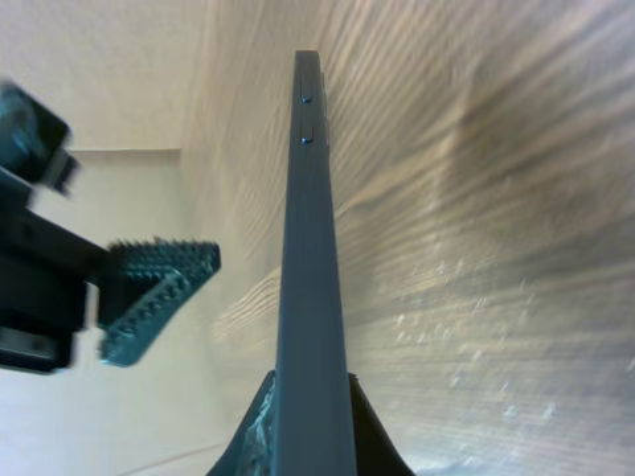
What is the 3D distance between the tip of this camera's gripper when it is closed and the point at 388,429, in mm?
215

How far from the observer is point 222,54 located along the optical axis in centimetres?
52.2

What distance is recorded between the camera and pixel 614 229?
0.14 meters

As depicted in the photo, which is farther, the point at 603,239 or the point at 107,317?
the point at 107,317

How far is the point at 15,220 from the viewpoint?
0.646ft

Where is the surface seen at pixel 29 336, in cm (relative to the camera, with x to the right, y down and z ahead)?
(-13.2, 4.5, 19.7)

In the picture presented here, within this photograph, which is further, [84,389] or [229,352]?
[84,389]

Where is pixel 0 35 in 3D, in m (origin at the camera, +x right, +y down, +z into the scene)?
(-0.401, -0.257, 0.544)

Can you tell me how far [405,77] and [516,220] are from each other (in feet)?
0.32

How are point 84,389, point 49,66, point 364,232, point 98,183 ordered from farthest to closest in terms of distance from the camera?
point 98,183 > point 84,389 > point 49,66 > point 364,232

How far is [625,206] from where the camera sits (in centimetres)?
13.4

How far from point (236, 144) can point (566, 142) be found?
16.55 inches

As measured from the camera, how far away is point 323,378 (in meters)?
0.07

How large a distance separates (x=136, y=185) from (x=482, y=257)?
82.3cm

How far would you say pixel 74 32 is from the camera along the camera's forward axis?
565mm

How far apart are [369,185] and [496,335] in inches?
4.62

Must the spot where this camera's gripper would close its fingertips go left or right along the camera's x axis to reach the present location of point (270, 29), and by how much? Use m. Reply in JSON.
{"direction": "left", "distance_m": 0.043}

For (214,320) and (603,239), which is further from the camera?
(214,320)

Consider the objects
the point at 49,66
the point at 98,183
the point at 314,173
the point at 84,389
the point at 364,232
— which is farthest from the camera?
the point at 98,183

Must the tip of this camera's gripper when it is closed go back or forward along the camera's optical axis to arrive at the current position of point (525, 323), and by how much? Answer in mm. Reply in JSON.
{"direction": "forward", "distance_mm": 79}

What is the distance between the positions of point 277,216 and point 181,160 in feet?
1.80

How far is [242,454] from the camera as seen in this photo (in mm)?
60

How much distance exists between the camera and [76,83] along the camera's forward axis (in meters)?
0.66

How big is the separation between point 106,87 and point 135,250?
0.56 m

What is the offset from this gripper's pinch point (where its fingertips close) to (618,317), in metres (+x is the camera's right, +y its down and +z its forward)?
(0.099, -0.008, 0.046)

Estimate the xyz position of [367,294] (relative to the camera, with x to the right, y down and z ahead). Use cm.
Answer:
(3.3, 3.7, 28.5)

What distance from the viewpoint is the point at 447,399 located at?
0.23 metres
